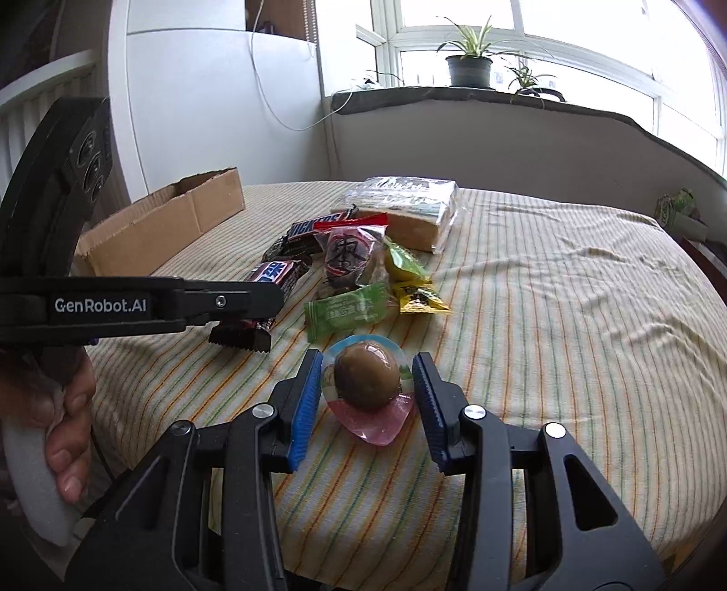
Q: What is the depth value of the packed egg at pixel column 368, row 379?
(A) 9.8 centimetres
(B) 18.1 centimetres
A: A
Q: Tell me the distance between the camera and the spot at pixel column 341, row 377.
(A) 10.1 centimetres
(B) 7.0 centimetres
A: A
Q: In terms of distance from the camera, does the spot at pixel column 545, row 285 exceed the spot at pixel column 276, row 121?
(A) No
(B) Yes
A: A
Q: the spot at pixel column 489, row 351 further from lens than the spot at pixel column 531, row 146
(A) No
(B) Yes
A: A
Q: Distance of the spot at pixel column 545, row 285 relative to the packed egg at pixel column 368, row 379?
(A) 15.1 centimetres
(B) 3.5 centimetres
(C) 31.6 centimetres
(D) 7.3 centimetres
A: A
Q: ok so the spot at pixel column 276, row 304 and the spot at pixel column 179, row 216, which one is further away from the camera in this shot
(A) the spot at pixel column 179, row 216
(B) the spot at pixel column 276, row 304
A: A
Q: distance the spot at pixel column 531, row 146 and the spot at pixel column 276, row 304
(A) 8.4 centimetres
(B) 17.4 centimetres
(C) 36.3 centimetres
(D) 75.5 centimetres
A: D
